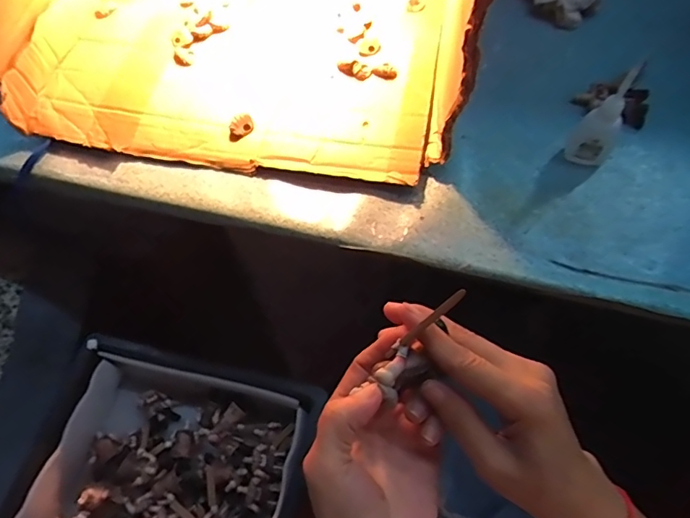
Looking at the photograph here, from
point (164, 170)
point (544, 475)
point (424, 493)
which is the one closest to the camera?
point (544, 475)

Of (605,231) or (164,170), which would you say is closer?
(605,231)

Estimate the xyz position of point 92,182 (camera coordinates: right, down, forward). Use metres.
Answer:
(-0.227, -0.069, 0.438)

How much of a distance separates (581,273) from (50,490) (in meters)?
0.59

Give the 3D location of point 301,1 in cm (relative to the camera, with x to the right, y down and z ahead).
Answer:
(-4.4, -26.3, 49.7)

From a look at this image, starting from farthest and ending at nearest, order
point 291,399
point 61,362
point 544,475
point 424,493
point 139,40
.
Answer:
point 61,362 → point 291,399 → point 139,40 → point 424,493 → point 544,475

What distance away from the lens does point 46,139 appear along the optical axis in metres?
0.45

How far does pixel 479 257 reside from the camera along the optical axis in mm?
386

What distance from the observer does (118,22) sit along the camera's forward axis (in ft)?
1.64

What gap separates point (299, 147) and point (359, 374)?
231 mm

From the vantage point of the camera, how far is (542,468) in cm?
23.0

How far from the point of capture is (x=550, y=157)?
0.42 m

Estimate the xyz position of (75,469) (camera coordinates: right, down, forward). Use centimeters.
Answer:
(-31.7, 24.8, 57.4)

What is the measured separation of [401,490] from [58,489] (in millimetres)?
487

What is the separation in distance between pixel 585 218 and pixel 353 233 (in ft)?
0.62

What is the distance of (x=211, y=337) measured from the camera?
749 mm

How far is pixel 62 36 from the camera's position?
487 millimetres

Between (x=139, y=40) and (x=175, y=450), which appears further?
(x=175, y=450)

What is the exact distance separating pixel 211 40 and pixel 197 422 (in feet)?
1.45

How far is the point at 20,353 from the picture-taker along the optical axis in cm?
66.1

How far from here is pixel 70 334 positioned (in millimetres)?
661

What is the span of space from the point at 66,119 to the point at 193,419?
14.75 inches

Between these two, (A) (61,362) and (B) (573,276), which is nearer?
(B) (573,276)
